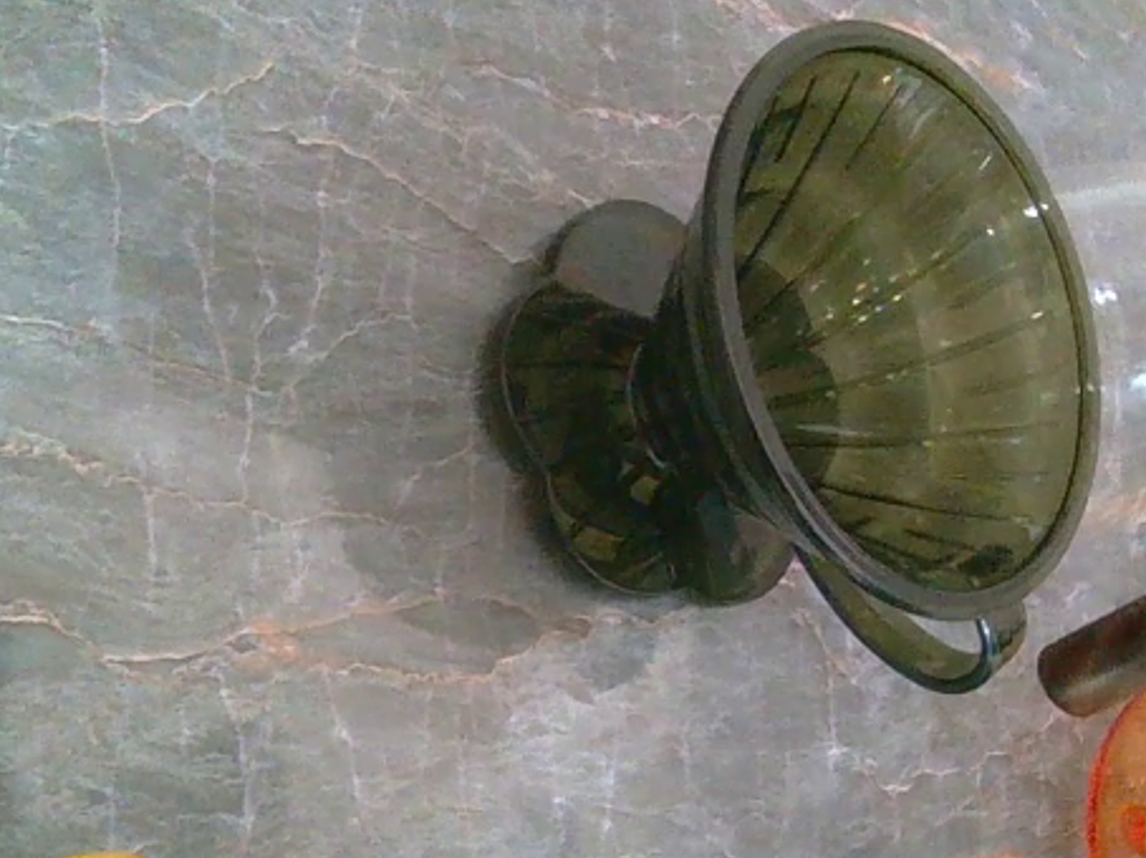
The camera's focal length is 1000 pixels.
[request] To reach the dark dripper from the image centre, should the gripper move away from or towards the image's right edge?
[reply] Towards
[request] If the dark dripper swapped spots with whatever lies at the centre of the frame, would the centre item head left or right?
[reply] Right
